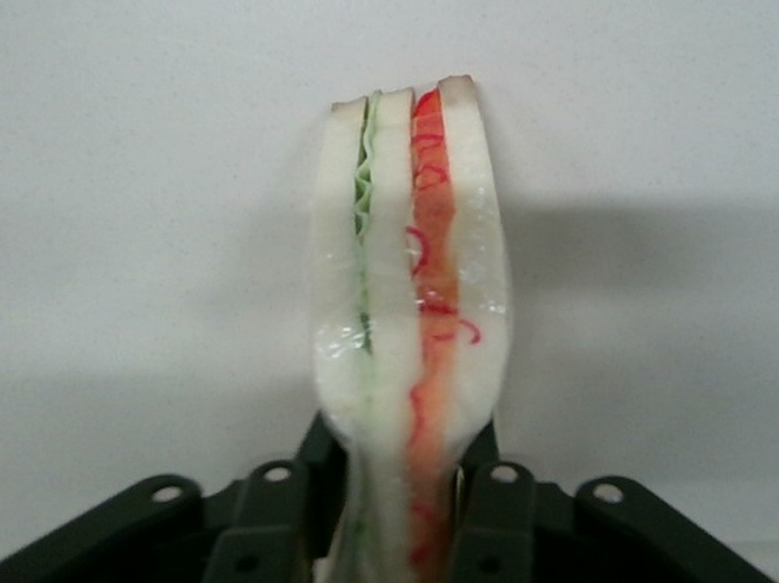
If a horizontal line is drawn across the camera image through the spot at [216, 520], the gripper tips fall above it.
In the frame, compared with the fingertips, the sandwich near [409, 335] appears higher.
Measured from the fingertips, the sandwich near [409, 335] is 4.0 centimeters away.
